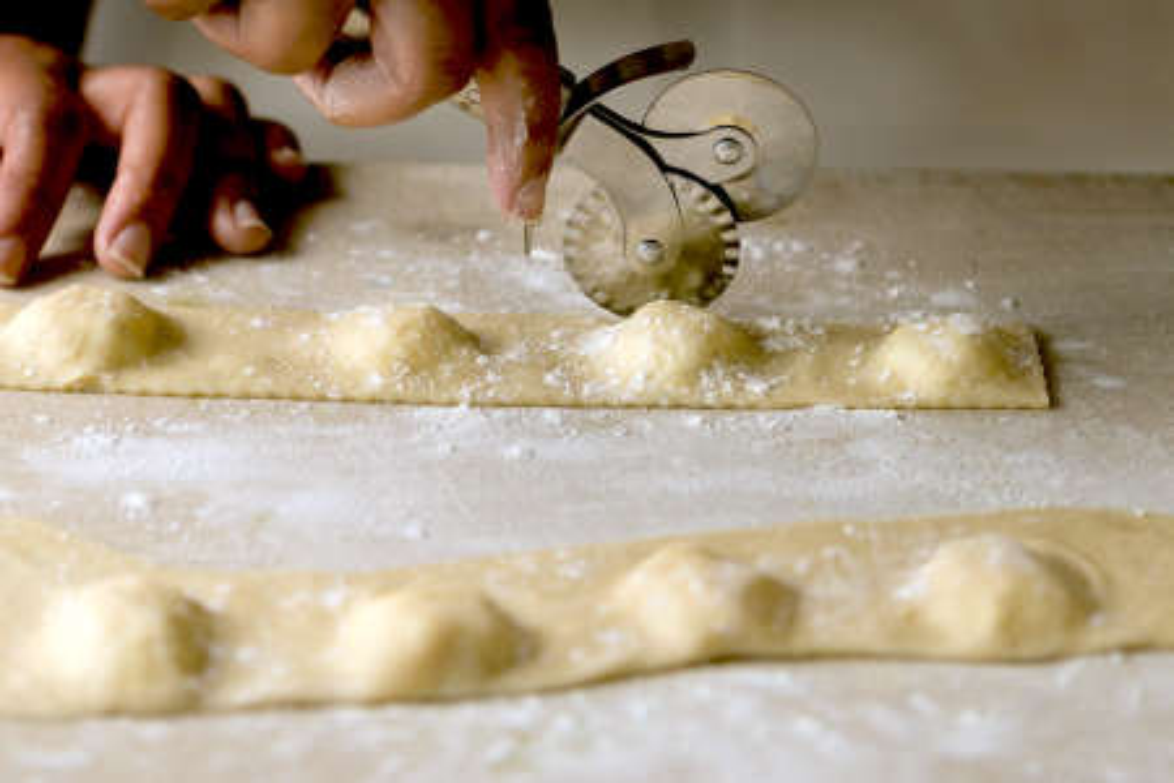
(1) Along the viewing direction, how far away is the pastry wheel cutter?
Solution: 48.7 cm.
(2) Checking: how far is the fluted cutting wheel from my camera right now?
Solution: 49.5 cm.
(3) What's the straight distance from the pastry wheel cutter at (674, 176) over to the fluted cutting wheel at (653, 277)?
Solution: 2.3 cm.
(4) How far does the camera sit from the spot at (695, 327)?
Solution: 48.0 cm.
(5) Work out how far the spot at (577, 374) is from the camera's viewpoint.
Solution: 48.1 cm.
